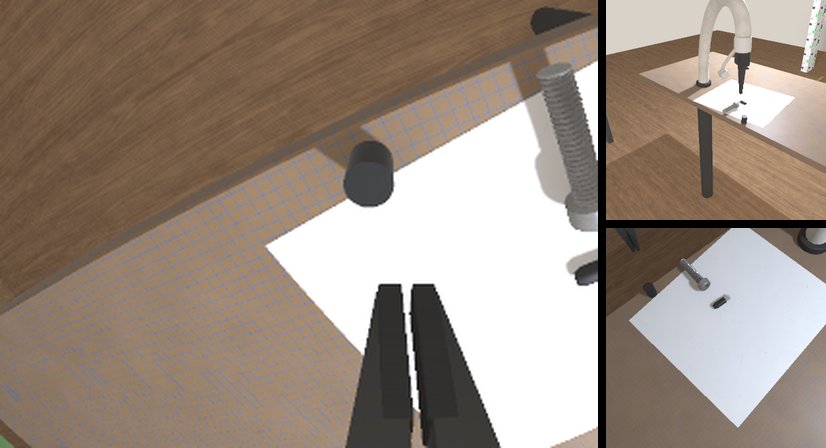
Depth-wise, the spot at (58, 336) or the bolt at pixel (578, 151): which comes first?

Closer: the bolt at pixel (578, 151)

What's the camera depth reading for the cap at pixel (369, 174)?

0.208 metres from the camera.

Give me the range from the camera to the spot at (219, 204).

0.269 metres or so.

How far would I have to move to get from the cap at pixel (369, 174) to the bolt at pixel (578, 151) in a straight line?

My estimate is 0.111 metres.

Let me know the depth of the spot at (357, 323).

Roughly 0.299 metres from the viewpoint.

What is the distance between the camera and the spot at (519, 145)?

Estimated at 0.215 metres.

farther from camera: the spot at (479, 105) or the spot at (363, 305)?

The spot at (363, 305) is the farther one.

